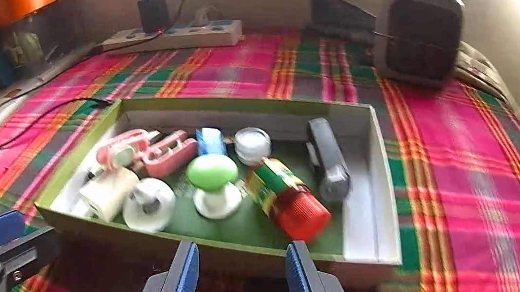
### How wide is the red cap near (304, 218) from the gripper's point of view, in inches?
1.1

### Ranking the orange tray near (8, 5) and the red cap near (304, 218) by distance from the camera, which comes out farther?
orange tray

